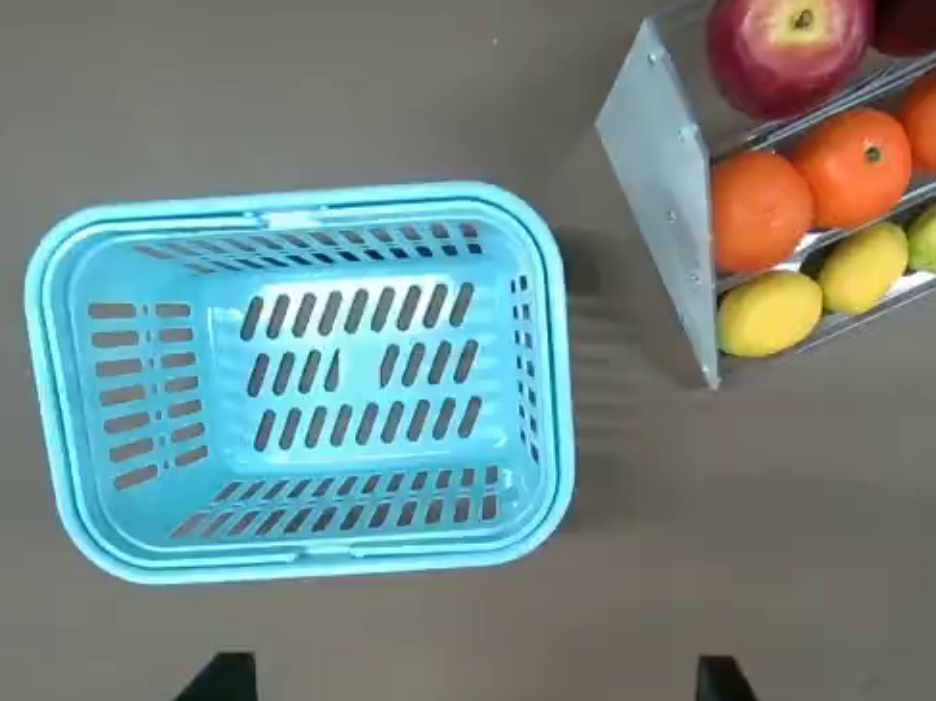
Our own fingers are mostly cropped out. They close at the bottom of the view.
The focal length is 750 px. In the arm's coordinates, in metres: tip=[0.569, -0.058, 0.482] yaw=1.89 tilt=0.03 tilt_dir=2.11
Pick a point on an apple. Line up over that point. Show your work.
Apple: pixel (788, 29)
Going straight down, the gripper lands at: (505, 417)
Offset right in the picture ≈ 0.138 m
Offset up in the picture ≈ 0.213 m
Picture right, in the arm's axes = (cos(yaw), sin(yaw)) = (cos(1.89), sin(1.89)) = (-0.314, 0.949)
Picture up, in the arm's axes = (-sin(yaw), cos(yaw)) = (-0.949, -0.314)
Move = offset right * picture right + offset up * picture up = 0.138 * (-0.314, 0.949) + 0.213 * (-0.949, -0.314) = (-0.245, 0.064) m
Goal = tip + move = (0.569, -0.058) + (-0.245, 0.064) = (0.324, 0.006) m
Distance to move = sqrt((-0.245)^2 + 0.064^2) = 0.253 m
Lined up to begin with (within 0.02 m)? 0.253 >= 0.02, so no
